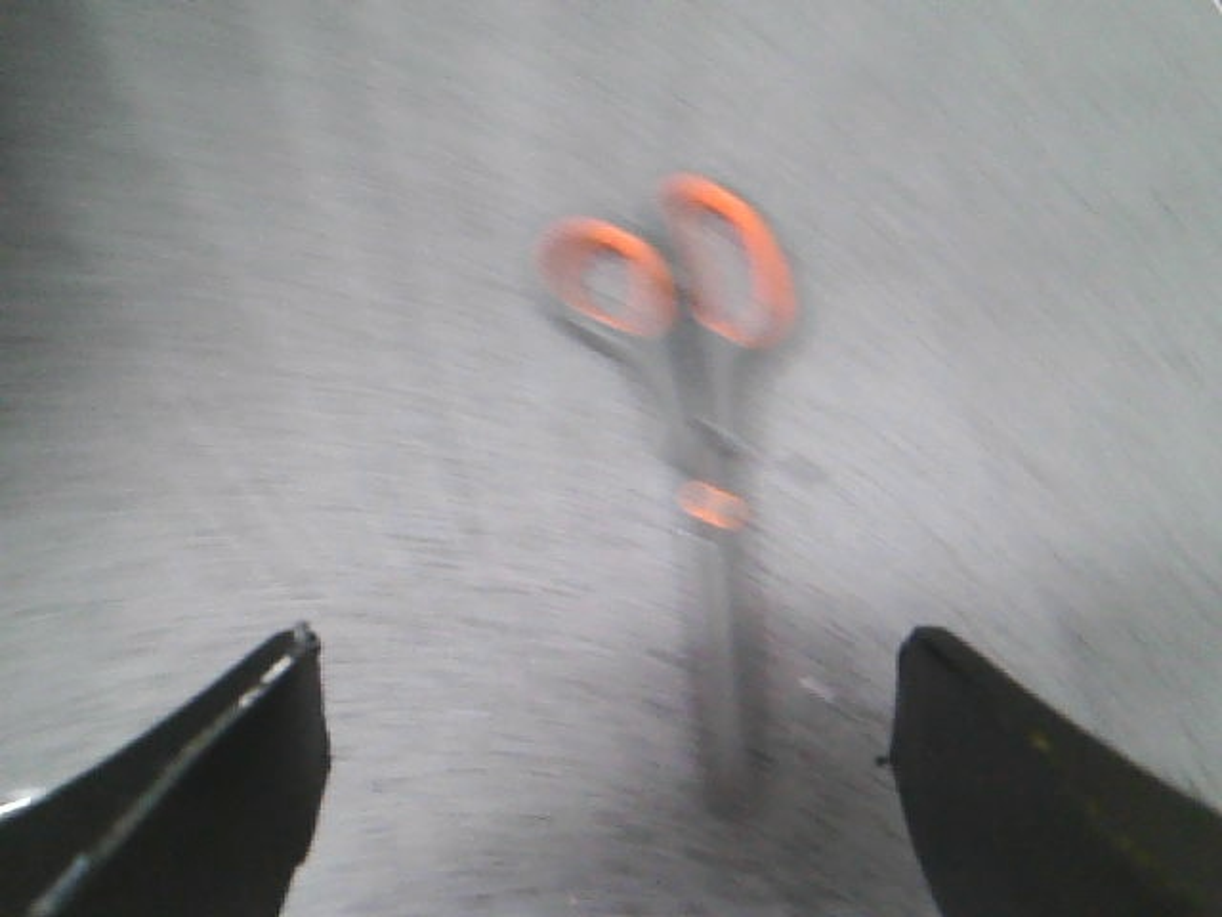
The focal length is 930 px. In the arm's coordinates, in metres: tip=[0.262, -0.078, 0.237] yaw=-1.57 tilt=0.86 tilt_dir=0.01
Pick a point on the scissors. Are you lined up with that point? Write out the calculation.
Scissors: at (694, 358)
Going straight down, the gripper lands at: (635, 819)
Error right in the picture ≈ 0.022 m
Error up in the picture ≈ 0.123 m
Picture right, in the arm's axes = (cos(yaw), sin(yaw)) = (cos(-1.57), sin(-1.57)) = (0.001, -1.000)
Picture up, in the arm's axes = (-sin(yaw), cos(yaw)) = (1.000, 0.001)
Move = error right × picture right + error up × picture up = 0.022 × (0.001, -1.000) + 0.123 × (1.000, 0.001) = (0.123, -0.022) m
New position = tip + move = (0.262, -0.078) + (0.123, -0.022) = (0.385, -0.100) m
Distance to move = √(0.123² + (-0.022)²) = 0.125 m
Lined up (within 0.02 m)? 0.125 ≥ 0.02, so no
